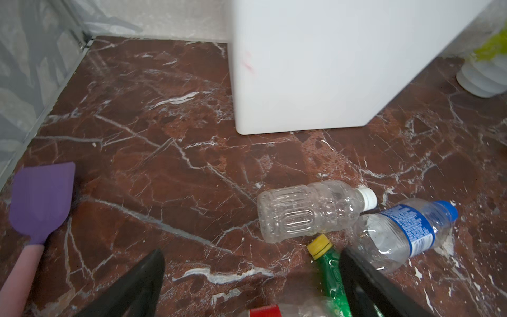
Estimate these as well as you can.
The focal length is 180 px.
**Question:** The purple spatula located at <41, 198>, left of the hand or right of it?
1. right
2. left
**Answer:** 2

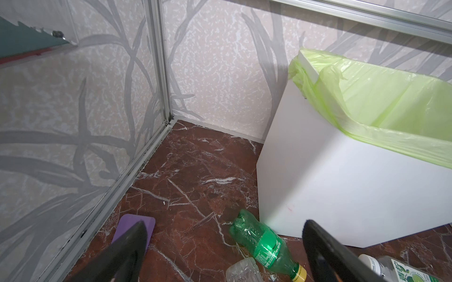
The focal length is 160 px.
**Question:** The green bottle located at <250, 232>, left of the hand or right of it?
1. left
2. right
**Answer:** 2

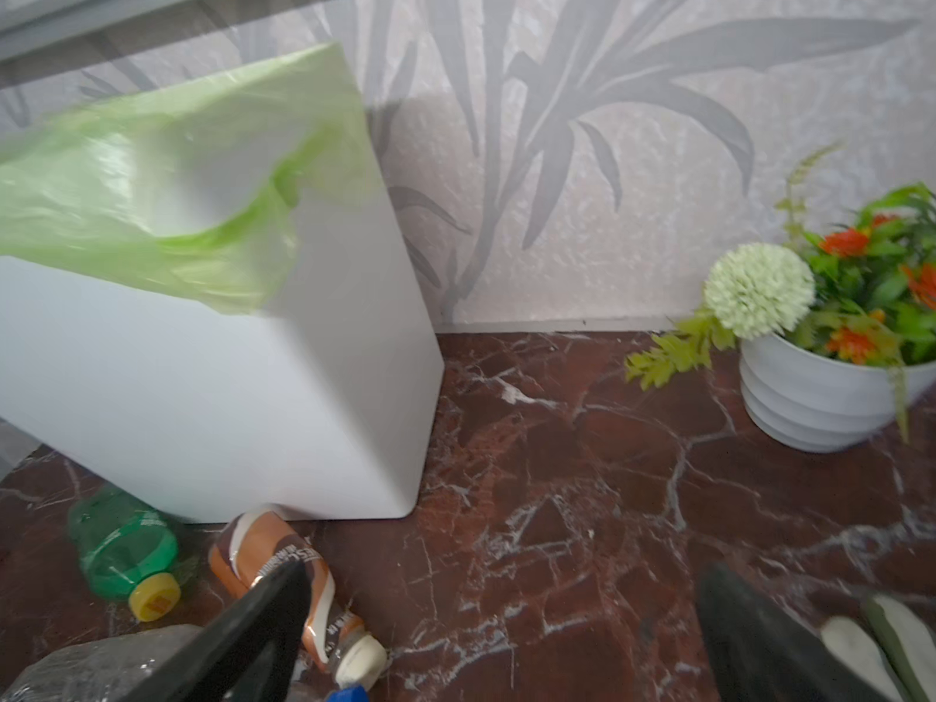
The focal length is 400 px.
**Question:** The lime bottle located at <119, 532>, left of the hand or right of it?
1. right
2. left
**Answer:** 2

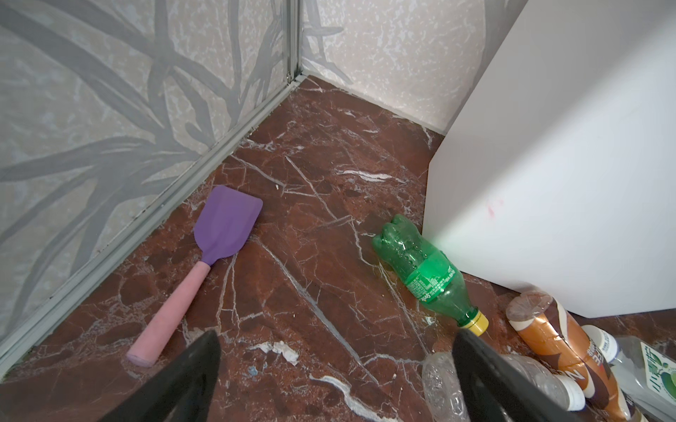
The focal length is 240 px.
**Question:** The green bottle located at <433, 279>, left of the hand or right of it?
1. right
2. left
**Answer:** 1

